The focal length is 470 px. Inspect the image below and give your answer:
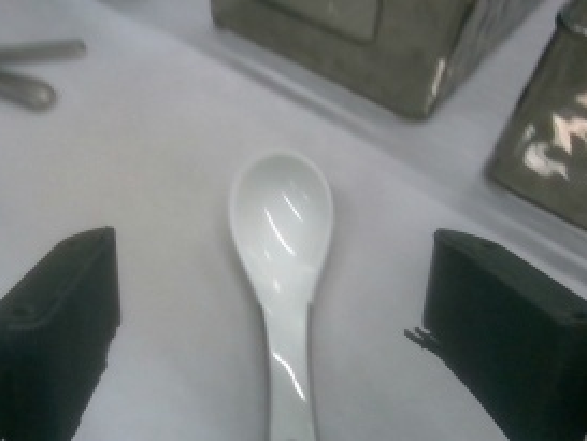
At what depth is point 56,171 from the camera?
0.22 metres

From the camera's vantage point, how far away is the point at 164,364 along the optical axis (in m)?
0.17

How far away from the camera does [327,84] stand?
0.26 m

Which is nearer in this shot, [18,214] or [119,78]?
[18,214]

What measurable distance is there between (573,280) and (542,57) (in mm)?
87

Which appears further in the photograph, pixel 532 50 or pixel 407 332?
pixel 532 50

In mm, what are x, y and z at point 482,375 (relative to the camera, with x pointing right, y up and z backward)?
(33, -28, -88)

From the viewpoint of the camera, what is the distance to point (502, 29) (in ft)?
0.86

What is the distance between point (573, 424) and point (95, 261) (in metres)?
0.08

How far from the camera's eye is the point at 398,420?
164 millimetres

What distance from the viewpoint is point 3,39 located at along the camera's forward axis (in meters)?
0.28

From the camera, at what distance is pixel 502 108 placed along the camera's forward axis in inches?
10.08

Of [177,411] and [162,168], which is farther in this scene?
[162,168]

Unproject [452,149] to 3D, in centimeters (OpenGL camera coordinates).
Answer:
(7.6, 3.4, -23.8)

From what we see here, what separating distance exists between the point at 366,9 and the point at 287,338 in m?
0.15

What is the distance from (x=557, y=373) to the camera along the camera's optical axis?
73 mm

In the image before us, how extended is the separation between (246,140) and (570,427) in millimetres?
188

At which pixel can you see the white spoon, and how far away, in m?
(287,278), 0.186 m
